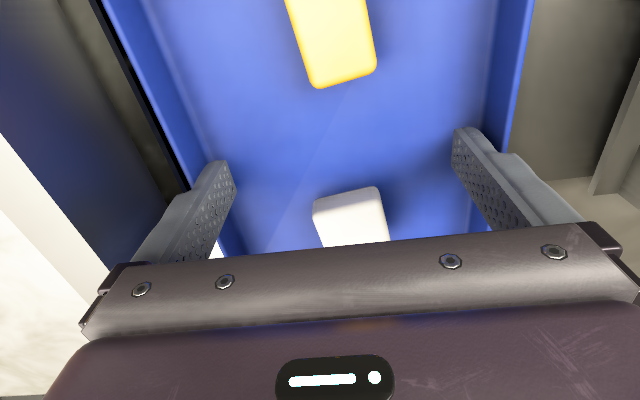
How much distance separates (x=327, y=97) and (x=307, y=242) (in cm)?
8.9

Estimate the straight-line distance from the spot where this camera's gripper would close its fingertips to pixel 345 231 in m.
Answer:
0.035

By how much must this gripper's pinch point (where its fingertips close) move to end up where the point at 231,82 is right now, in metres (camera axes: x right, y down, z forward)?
(-0.048, -0.032, -0.021)

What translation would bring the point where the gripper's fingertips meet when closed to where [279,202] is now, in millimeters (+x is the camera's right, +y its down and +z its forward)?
(-31, 20, 17)

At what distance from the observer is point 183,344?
62 millimetres

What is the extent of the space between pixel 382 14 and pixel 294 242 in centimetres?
12.8

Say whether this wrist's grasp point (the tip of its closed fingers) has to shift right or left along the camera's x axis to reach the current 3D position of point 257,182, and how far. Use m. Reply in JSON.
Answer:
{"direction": "left", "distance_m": 0.042}

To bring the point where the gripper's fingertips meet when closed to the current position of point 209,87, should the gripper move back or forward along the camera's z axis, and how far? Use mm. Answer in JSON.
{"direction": "back", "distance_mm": 19}

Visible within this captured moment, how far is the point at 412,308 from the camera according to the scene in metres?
0.062

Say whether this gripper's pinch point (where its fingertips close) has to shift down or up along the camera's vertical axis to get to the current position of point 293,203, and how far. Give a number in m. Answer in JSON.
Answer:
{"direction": "down", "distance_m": 0.021}

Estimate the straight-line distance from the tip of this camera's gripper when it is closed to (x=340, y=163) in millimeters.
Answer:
2

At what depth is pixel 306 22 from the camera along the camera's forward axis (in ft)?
0.357

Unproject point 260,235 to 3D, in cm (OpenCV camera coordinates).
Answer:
(-3.6, 2.1, 19.4)

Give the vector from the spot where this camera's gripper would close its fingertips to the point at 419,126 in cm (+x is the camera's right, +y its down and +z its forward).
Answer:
(3.8, -1.5, -1.1)

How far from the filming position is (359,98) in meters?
0.145

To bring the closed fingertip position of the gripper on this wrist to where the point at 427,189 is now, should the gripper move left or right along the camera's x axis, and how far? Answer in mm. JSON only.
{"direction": "right", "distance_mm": 48}

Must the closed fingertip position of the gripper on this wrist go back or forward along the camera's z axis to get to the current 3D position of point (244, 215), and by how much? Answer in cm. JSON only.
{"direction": "forward", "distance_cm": 2.3}

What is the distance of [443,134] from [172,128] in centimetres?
12.2

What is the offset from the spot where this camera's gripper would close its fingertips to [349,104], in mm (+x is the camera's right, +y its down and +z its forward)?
(4, -24, -16)

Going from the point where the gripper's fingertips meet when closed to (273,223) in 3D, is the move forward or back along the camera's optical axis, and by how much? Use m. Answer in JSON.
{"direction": "forward", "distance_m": 0.026}
